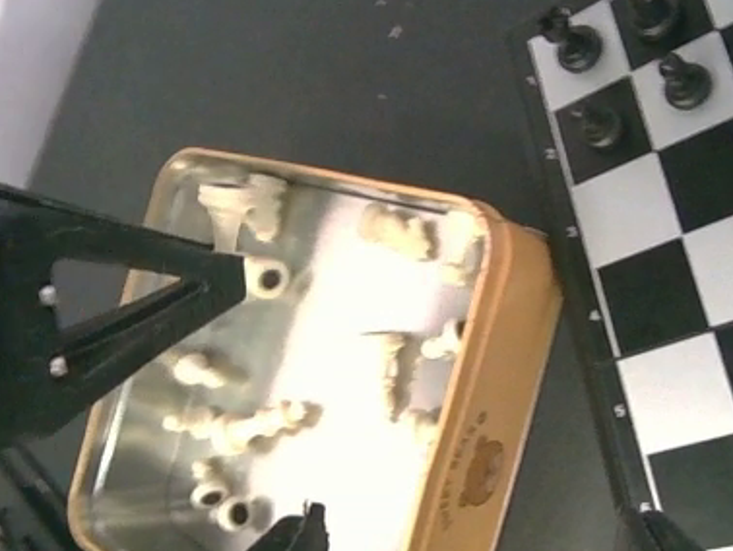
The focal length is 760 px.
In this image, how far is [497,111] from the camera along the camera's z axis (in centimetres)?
31.2

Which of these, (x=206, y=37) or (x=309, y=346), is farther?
(x=206, y=37)

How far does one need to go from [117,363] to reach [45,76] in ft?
1.445

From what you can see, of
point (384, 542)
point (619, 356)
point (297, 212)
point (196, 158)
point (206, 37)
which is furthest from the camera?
point (206, 37)

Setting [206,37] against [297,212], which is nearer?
[297,212]

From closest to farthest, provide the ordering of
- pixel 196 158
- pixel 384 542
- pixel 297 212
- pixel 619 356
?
1. pixel 619 356
2. pixel 384 542
3. pixel 196 158
4. pixel 297 212

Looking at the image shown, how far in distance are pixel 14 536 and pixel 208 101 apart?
276mm

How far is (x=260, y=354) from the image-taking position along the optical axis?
0.371 metres

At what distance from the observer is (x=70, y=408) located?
0.748 feet

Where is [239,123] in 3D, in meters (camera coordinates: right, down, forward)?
(-0.067, -0.081, 0.418)

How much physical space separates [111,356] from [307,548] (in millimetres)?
167

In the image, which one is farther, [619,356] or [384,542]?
[384,542]

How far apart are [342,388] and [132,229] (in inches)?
5.17

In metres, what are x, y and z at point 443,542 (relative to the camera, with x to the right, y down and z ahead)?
(0.026, 0.090, 0.252)

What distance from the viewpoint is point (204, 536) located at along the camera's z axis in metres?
0.369

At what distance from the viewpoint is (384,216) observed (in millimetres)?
318

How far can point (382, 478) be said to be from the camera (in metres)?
0.313

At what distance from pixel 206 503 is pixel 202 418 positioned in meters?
0.040

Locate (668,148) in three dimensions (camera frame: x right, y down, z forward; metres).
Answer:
(0.101, -0.043, 0.246)

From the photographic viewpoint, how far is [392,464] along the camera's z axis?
0.311m

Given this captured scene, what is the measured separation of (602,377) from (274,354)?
0.557 ft

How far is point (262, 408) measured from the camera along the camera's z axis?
35.2 cm

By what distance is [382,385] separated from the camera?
321mm
